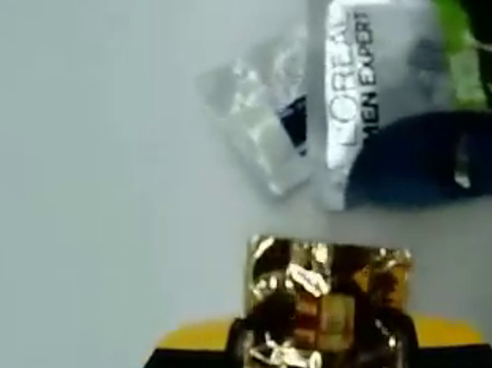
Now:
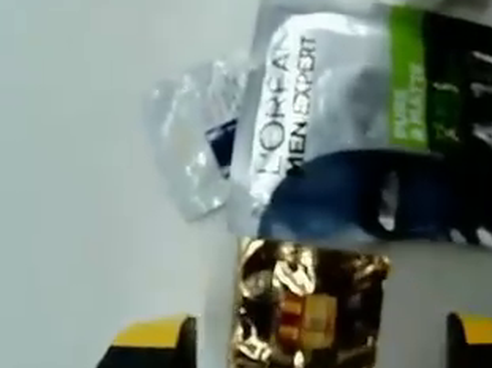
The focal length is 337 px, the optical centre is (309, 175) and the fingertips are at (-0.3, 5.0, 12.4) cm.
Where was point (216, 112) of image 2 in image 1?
[282, 92]
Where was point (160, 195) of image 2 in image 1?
[234, 179]
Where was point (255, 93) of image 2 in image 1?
[319, 70]
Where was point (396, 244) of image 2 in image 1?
[473, 200]
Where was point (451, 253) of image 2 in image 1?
out of view
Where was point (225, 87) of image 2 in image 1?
[288, 66]
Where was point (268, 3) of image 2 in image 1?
out of view
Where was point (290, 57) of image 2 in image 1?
[347, 32]
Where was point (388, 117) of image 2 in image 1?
[449, 81]
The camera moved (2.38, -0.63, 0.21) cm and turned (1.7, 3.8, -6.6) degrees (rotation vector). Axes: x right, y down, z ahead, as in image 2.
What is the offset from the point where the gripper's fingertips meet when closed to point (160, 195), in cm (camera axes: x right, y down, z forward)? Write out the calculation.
Match in image 1: (234, 179)
Lens distortion: too large to triangulate
Depth ~ 13.7 cm
Right of the camera ~ -6.5 cm
Down from the camera ~ 0.9 cm
Offset = (right, down, depth) - fingertips = (-6.5, 0.9, 13.7) - (-0.3, 5.0, 12.4) = (-6.2, -4.1, 1.3) cm
Between the fingers? no
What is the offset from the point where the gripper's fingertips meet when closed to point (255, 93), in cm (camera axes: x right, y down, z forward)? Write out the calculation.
Match in image 1: (319, 70)
Lens distortion: small
Corrected for the turn = (319, 70) rotated by (-1.7, -3.8, 6.6) degrees = (308, 81)
Disparity in x = 308 - 255 = 53 px
Pixels from centre = 308 - 309 = -1 px
Depth = (focal length * move right - pixels from centre * move ahead) / disparity = (337 * 2.38 - (-1) * 0.21) / 53 = (802.06 - (-0.21)) / 53 = 802.27 / 53 = 15.1 cm
Right of the camera = (x - centre x) * depth / focal length = (255 - 309) * 15.1 / 337 = -2.4 cm
Down from the camera = (y - centre y) * depth / focal length = (93 - 175) * 15.1 / 337 = -3.7 cm
Offset = (right, down, depth) - fingertips = (-2.4, -3.7, 15.1) - (-0.3, 5.0, 12.4) = (-2.1, -8.7, 2.7) cm
Between the fingers? no
